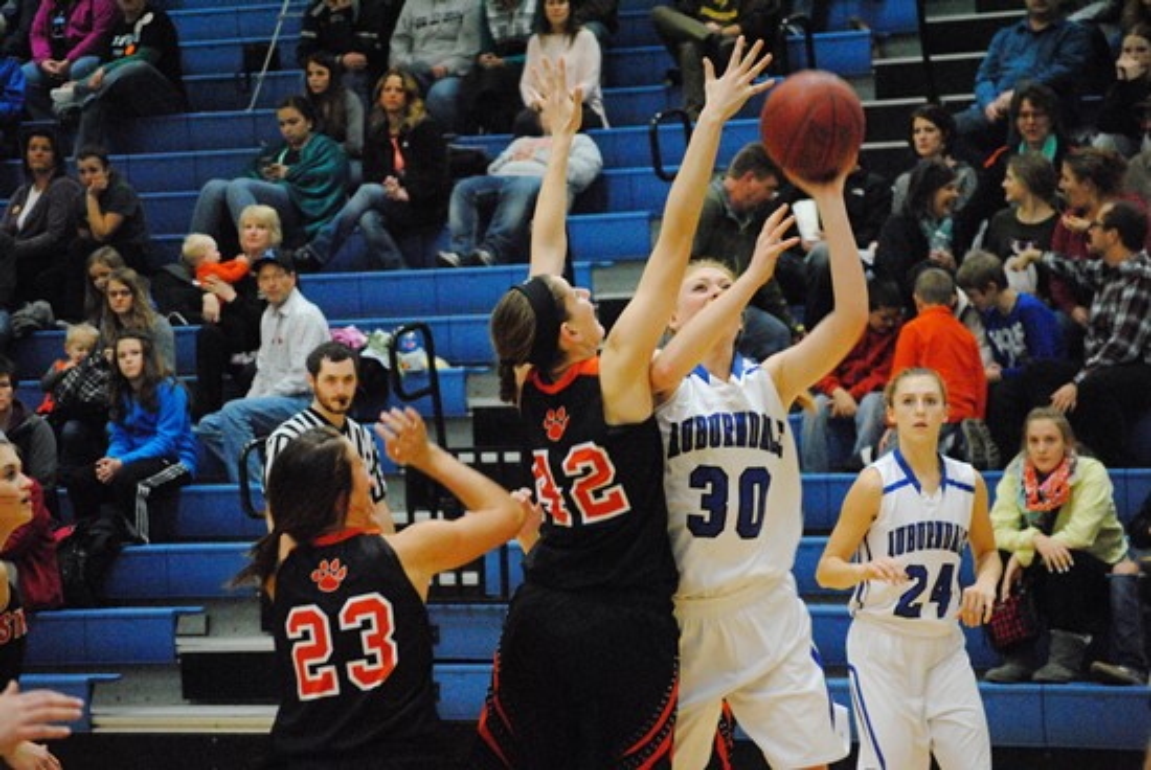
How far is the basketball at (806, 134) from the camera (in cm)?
751.9
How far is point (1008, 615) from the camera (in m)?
11.237
